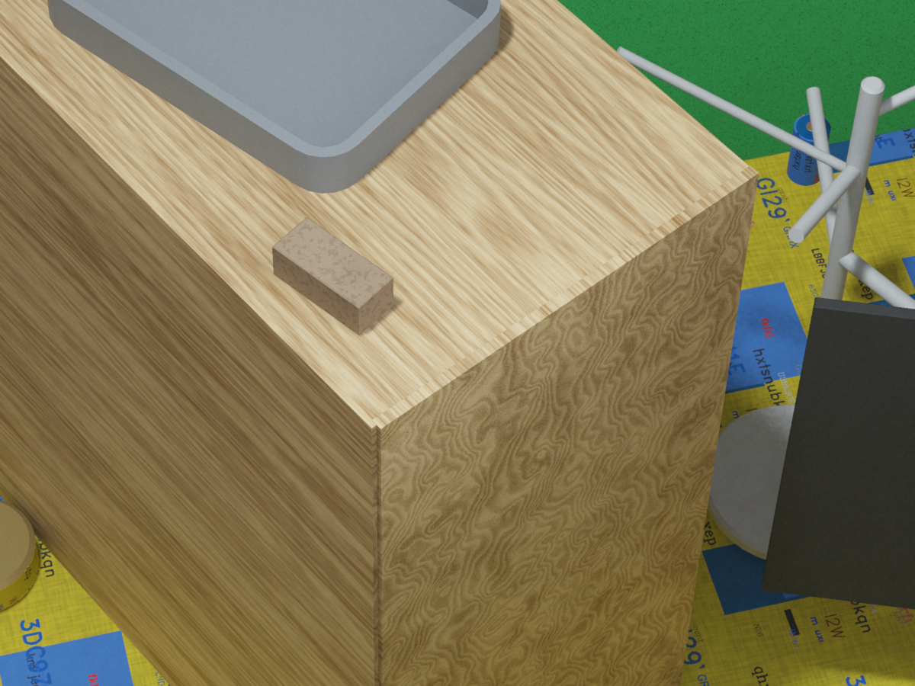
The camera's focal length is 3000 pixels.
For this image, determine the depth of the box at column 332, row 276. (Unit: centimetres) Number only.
161

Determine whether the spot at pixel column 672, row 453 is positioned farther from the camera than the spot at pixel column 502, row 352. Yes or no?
yes

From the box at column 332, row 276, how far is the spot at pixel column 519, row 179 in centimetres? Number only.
14

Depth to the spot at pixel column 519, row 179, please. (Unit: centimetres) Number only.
169

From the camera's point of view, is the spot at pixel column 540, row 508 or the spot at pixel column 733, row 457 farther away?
spot at pixel column 733, row 457

